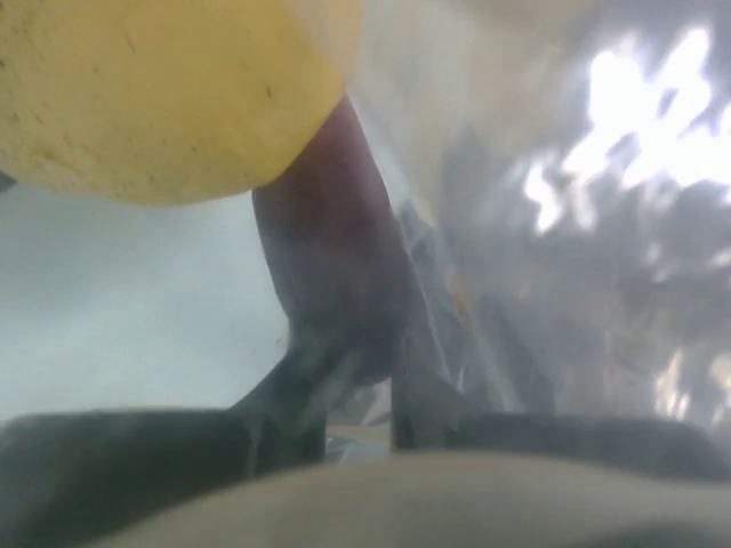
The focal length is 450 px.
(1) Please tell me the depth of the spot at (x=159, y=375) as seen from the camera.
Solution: 0.22 m
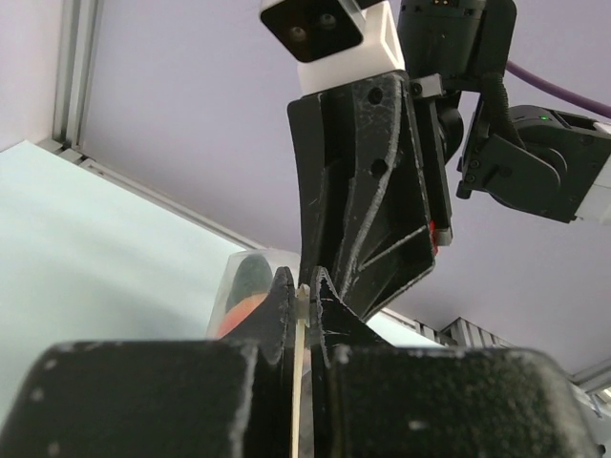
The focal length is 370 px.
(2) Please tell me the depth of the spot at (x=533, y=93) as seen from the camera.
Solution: 0.45 m
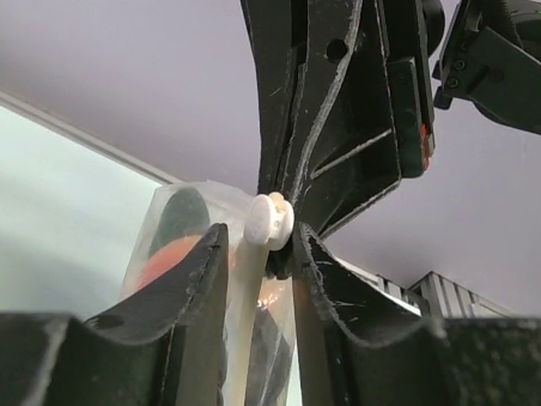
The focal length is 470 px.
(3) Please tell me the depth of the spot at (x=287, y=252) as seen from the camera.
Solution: 0.16 m
